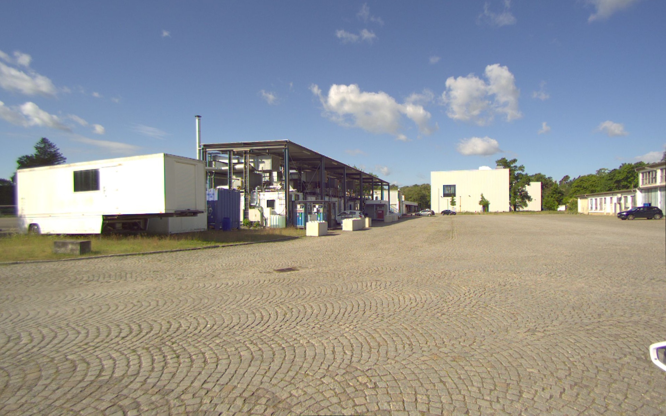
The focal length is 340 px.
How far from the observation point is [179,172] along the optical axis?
15.4 metres

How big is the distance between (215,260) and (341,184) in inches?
1645

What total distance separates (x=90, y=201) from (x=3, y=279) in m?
8.96

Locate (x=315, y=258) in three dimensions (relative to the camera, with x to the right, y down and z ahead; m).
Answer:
(-0.64, 1.47, 10.87)

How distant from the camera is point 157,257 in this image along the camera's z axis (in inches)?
437

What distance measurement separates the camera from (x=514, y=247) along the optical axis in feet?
39.0

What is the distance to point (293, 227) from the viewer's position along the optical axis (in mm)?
22246

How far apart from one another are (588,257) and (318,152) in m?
27.2

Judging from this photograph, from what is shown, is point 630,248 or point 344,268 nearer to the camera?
point 344,268

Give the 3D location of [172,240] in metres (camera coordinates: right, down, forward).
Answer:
(-6.91, 1.23, 14.46)

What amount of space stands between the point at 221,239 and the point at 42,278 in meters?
7.79

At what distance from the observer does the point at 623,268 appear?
7915mm

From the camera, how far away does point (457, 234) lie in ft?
62.4

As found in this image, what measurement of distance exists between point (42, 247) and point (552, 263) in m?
16.5

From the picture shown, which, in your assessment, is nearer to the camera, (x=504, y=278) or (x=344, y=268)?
(x=504, y=278)

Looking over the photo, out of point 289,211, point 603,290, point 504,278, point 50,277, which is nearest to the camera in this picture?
point 603,290

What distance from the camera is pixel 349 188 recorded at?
201 feet

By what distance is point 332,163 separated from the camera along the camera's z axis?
145ft

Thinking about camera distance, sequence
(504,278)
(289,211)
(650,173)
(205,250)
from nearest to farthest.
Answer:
(504,278)
(205,250)
(289,211)
(650,173)

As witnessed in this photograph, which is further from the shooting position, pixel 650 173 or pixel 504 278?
pixel 650 173

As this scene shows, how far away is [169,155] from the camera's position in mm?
14788

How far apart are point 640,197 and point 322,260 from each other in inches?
2508

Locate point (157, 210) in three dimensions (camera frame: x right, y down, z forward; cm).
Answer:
(-790, 0, 1518)
